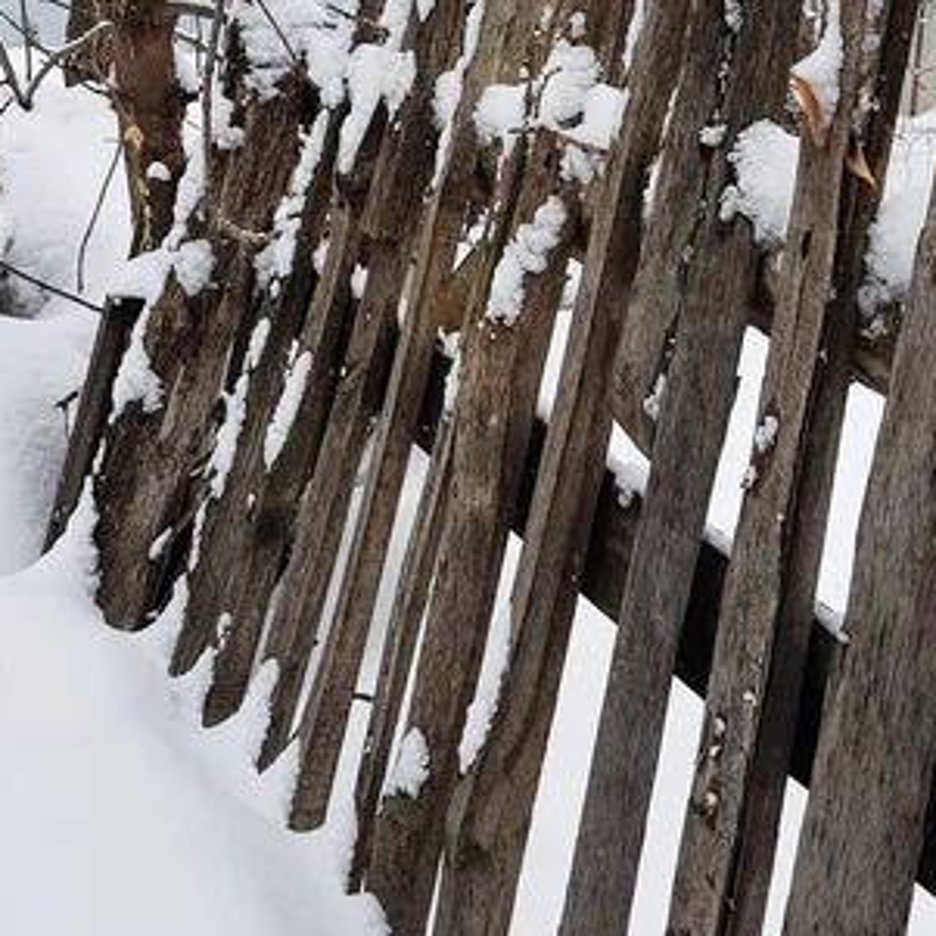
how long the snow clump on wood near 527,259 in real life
Around 0.14 m long.
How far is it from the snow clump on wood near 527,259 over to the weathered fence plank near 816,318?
Approximately 0.48 m.
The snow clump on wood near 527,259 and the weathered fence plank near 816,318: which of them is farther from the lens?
The snow clump on wood is the more distant one.
